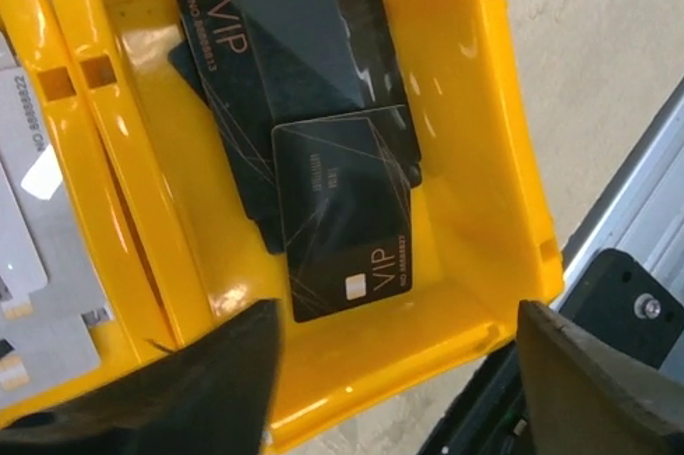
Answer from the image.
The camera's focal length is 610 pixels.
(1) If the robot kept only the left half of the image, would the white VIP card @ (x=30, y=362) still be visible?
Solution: yes
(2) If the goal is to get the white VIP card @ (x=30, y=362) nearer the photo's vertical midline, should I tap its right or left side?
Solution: left
